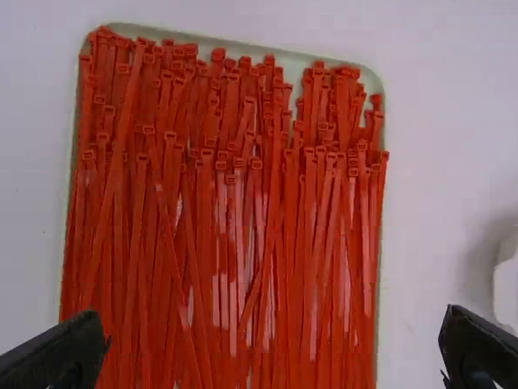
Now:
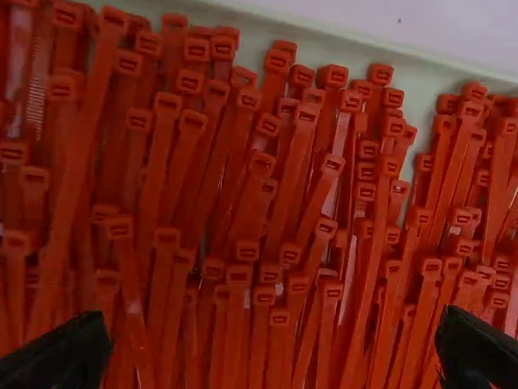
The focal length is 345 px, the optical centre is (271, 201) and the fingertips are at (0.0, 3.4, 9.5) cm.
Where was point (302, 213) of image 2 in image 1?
[237, 126]
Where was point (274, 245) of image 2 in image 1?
[224, 142]
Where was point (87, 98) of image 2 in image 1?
[131, 74]
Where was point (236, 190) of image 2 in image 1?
[202, 114]
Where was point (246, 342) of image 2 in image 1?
[214, 189]
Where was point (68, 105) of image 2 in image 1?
[124, 76]
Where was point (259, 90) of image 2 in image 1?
[209, 69]
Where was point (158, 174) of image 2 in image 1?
[165, 107]
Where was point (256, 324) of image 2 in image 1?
[218, 179]
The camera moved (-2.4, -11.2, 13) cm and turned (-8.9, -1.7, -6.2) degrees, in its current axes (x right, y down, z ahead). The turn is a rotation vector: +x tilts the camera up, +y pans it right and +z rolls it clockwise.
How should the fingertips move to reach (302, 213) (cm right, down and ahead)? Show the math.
Same point in image 1: (237, 126)
Lens distortion: small
With the camera's turn undone = (237, 126) rotated by (8.9, 1.7, 6.2) degrees = (258, 65)
Shift in y = 65 - 213 = -148 px
Pixels from centre = 65 - 201 = -136 px
Depth = (focal length * move down - pixels from centre * move ahead) / shift = (345 * (-11.2) - (-136) * 13) / (-148) = (-3864 - (-1768)) / (-148) = -2096 / (-148) = 14.2 cm
Right of the camera = (x - centre x) * depth / focal length = (302 - 271) * 14.2 / 345 = 1.3 cm
Down from the camera = (y - centre y) * depth / focal length = (213 - 201) * 14.2 / 345 = 0.5 cm
From the fingertips = (right, down, depth) - fingertips = (1.3, 0.5, 14.2) - (0.0, 3.4, 9.5) = (1.3, -2.9, 4.7) cm
Would closing now pinch that exact spot? no
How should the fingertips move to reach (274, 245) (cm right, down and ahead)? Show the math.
Same point in image 1: (224, 142)
Lens distortion: small
With the camera's turn undone = (224, 142) rotated by (8.9, 1.7, 6.2) degrees = (243, 81)
Shift in y = 81 - 245 = -164 px
Pixels from centre = 81 - 201 = -120 px
Depth = (focal length * move down - pixels from centre * move ahead) / shift = (345 * (-11.2) - (-120) * 13) / (-164) = (-3864 - (-1560)) / (-164) = -2304 / (-164) = 14.0 cm
Right of the camera = (x - centre x) * depth / focal length = (274 - 271) * 14.0 / 345 = 0.1 cm
Down from the camera = (y - centre y) * depth / focal length = (245 - 201) * 14.0 / 345 = 1.8 cm
From the fingertips = (right, down, depth) - fingertips = (0.1, 1.8, 14.0) - (0.0, 3.4, 9.5) = (0.1, -1.6, 4.5) cm
Would closing now pinch that exact spot? no
